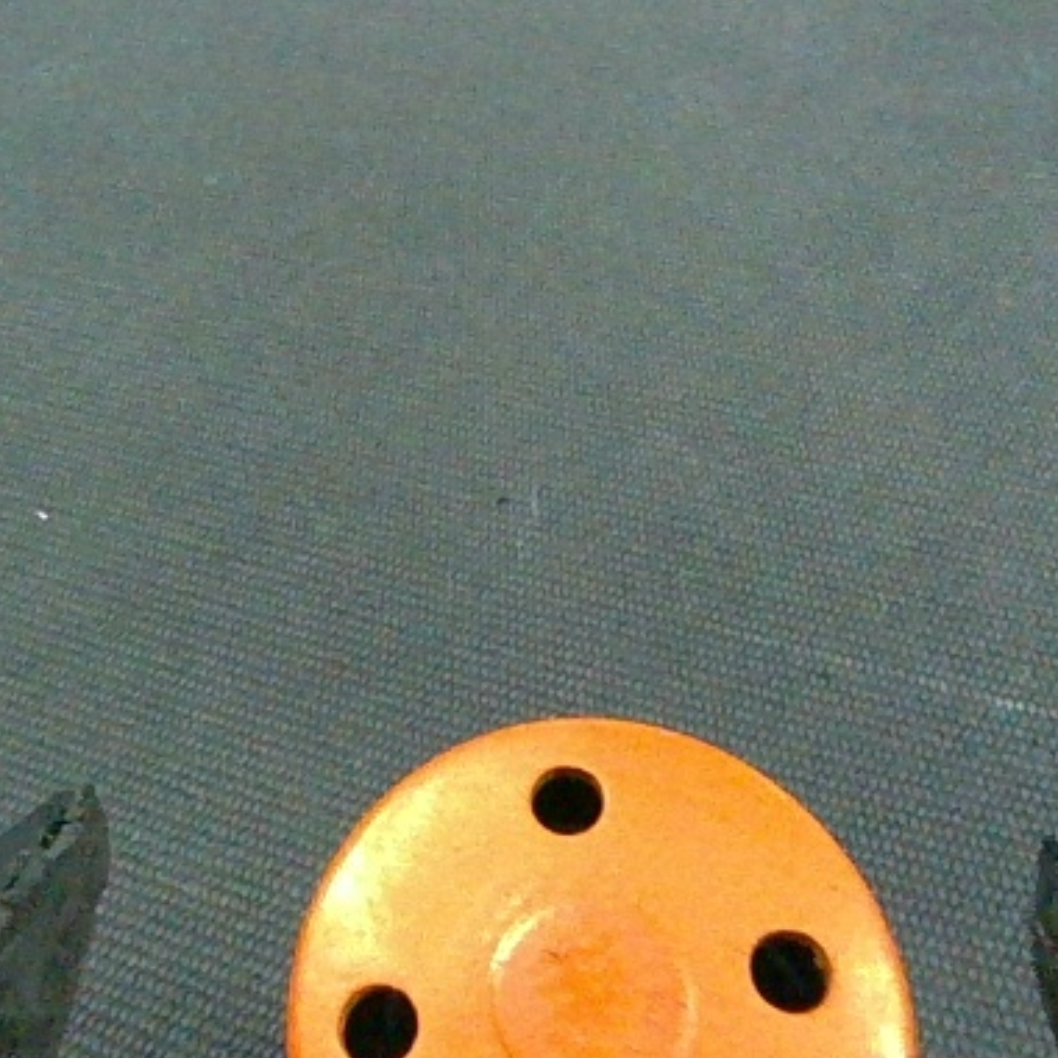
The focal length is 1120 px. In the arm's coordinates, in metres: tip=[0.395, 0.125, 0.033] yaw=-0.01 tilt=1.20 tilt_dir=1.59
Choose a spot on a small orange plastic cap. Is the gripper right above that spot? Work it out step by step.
Small orange plastic cap: at (597, 973)
Where the gripper would land: (527, 813)
Gap right in the picture: about 0.005 m
Gap up in the picture: about -0.016 m
Picture right, in the arm's axes = (cos(yaw), sin(yaw)) = (cos(-0.01), sin(-0.01)) = (1.000, -0.010)
Picture up, in the arm's axes = (-sin(yaw), cos(yaw)) = (0.010, 1.000)
Move = gap right * picture right + gap up * picture up = 0.005 * (1.000, -0.010) + (-0.016) * (0.010, 1.000) = (0.005, -0.016) m
New position = tip + move = (0.395, 0.125) + (0.005, -0.016) = (0.400, 0.109) m
Length of the move = sqrt(0.005^2 + (-0.016)^2) = 0.017 m
Lined up (within 0.02 m)? 0.017 < 0.02, so yes
